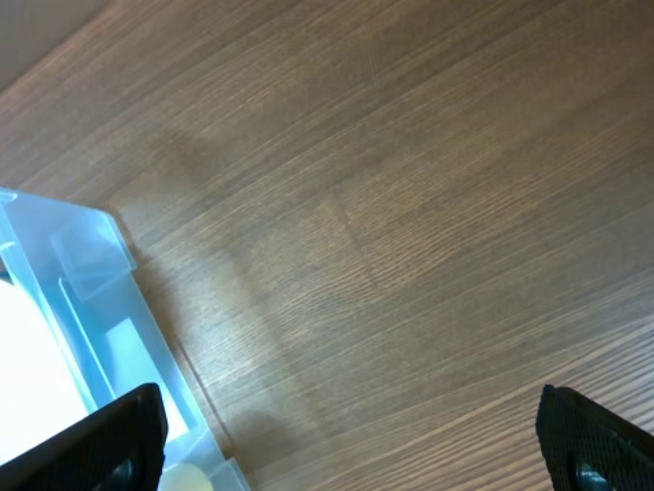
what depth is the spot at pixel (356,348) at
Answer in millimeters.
384 mm
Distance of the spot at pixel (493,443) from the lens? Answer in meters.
0.352 m
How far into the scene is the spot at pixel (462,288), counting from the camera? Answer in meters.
0.359 m
